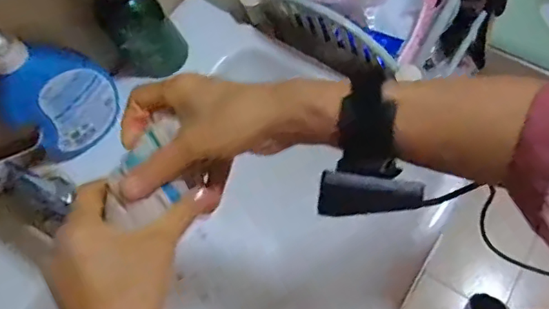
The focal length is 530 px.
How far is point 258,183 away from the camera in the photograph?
0.75m

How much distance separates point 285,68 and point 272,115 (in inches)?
11.85

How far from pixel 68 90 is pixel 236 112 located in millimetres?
297

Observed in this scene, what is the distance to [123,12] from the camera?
1.959 feet

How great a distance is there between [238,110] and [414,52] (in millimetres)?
327

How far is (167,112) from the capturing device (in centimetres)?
39.0

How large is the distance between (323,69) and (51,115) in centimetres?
29.5

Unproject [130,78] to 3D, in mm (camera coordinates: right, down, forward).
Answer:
(-170, -95, 677)

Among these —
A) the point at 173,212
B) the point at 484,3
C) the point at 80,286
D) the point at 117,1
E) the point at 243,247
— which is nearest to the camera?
the point at 80,286

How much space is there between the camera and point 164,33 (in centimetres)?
64.1

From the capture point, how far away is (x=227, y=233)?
0.74 meters

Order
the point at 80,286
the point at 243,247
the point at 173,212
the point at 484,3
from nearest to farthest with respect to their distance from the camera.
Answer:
the point at 80,286, the point at 173,212, the point at 243,247, the point at 484,3

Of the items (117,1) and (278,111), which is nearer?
(278,111)

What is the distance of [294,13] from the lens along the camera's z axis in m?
0.65

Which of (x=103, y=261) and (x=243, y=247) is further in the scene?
(x=243, y=247)

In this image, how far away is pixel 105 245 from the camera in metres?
0.36

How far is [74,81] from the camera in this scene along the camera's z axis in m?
0.60

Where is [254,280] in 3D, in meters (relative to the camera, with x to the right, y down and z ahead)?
(-0.021, 0.163, 0.738)

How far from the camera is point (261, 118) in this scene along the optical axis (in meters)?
0.36

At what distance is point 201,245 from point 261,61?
0.25 meters

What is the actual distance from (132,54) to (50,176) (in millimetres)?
162

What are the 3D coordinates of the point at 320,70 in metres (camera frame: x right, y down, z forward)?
(0.057, -0.103, 0.638)
